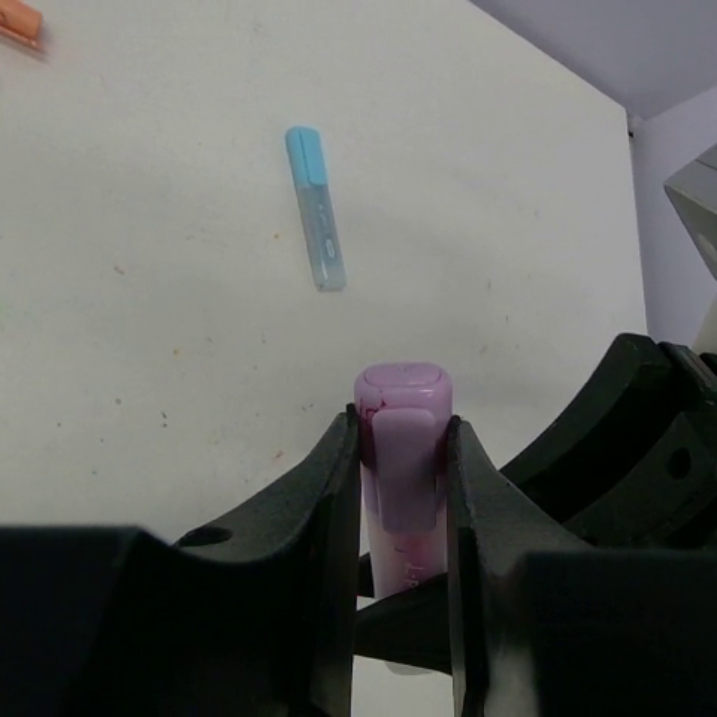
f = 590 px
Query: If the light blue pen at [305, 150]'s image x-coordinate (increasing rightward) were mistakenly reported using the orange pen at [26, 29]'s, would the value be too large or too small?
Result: too small
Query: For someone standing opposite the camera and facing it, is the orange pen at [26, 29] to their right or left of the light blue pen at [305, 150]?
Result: right
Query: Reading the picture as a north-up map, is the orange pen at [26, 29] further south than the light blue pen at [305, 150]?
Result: no
